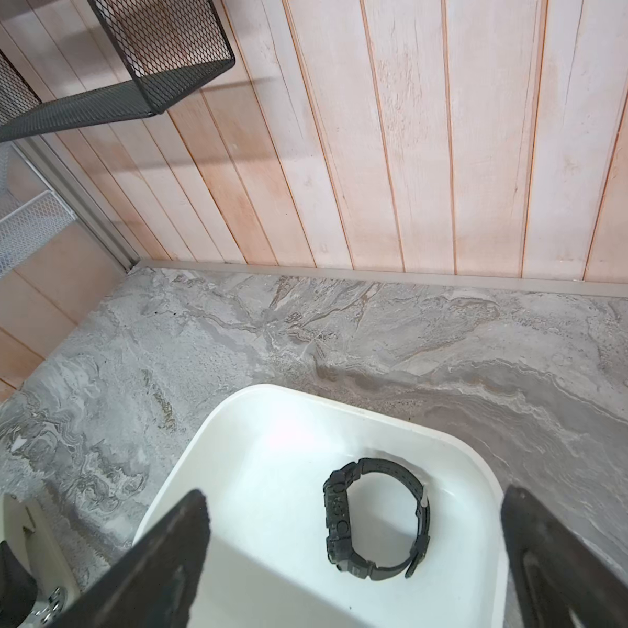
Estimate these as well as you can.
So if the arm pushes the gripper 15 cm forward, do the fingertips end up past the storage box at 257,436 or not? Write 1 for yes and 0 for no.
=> 0
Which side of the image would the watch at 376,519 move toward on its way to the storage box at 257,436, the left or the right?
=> left
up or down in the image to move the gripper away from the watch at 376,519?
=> up
